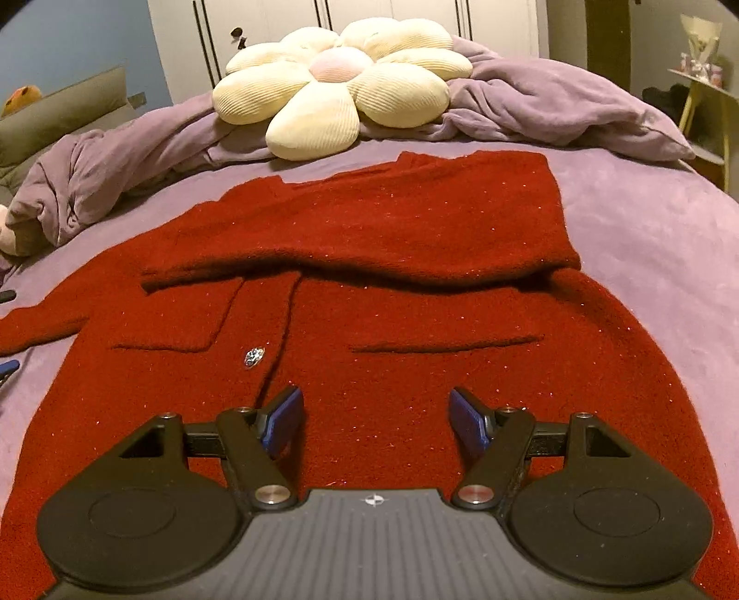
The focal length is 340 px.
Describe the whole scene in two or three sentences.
A red garment is laid out on a bed with purple bedding, with its upper part folded over. Behind it, a cream flower-shaped cushion rests against a bunched-up purple blanket. White cupboard doors, a blue wall and a small table can be seen in the background.
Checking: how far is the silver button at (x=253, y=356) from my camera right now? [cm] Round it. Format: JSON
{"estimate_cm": 19}
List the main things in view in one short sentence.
I can see a red garment, purple bedding, a flower-shaped cushion, white cupboard doors and a small table.
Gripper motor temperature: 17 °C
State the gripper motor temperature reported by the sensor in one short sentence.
The gripper motor temperature is 17 °C.
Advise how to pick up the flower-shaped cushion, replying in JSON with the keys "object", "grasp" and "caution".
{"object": "flower-shaped cushion", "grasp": "pinch one of the padded petals and lift slowly", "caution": "avoid pulling hard on the seams"}
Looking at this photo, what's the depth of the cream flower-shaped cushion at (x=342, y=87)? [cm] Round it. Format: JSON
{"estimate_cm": 53}
